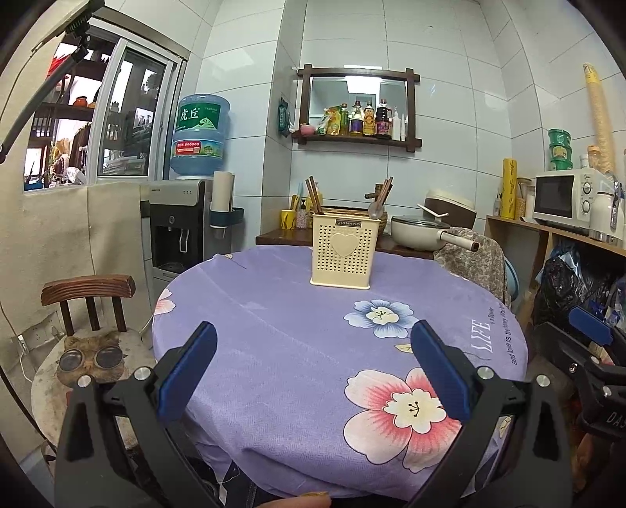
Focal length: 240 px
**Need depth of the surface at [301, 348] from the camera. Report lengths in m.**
0.298 metres

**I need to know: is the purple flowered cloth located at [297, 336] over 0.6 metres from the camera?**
no

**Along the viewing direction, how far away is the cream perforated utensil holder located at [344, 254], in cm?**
50.7 centimetres

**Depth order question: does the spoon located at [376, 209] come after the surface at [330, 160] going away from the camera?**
no

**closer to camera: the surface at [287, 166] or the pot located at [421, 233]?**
the pot located at [421, 233]

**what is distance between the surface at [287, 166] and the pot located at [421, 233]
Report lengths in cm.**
88.3 centimetres

